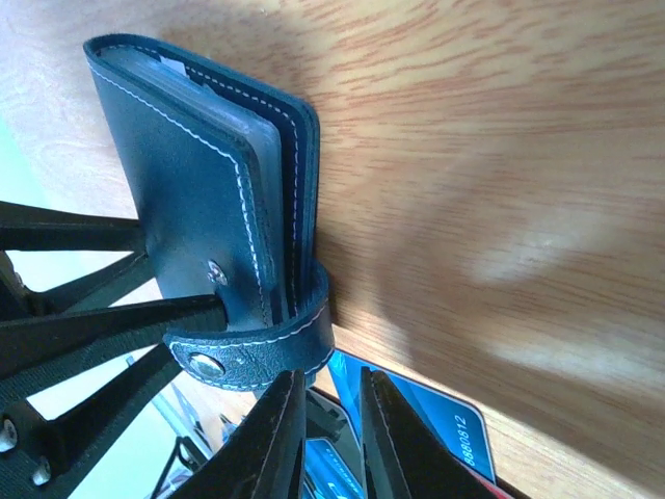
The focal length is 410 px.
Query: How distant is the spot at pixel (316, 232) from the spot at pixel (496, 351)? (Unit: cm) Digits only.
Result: 4.8
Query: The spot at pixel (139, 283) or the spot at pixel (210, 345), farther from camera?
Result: spot at pixel (139, 283)
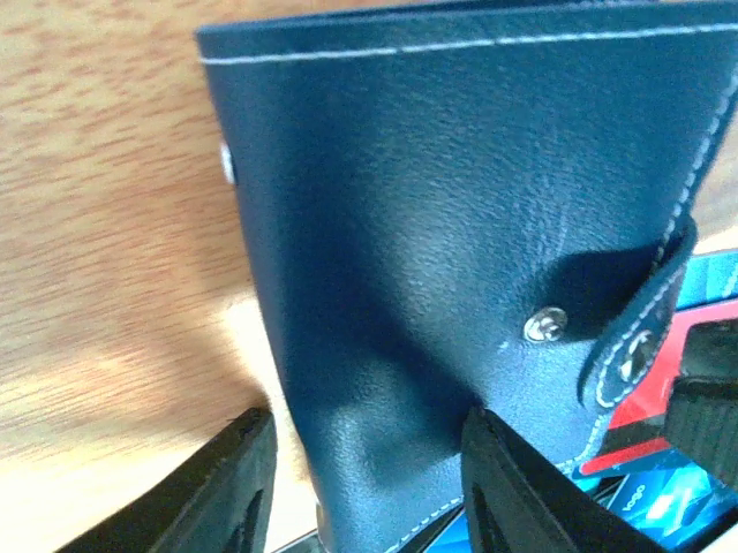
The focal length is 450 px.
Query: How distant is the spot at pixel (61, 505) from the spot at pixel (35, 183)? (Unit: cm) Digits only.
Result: 6.7
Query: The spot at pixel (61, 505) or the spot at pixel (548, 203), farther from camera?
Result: spot at pixel (61, 505)
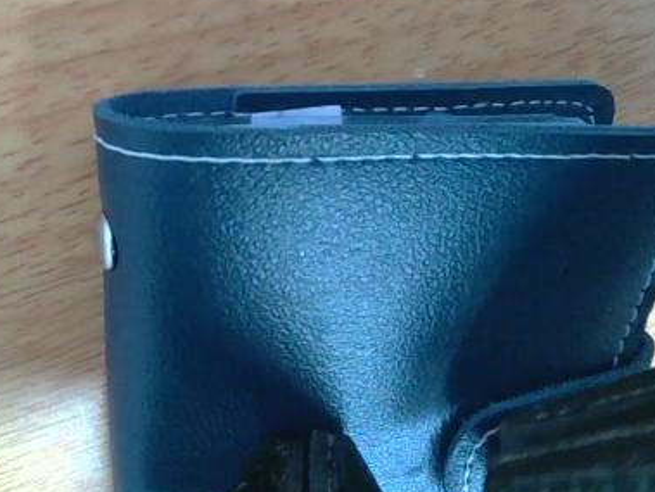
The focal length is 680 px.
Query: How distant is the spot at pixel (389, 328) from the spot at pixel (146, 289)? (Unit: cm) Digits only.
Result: 3.1
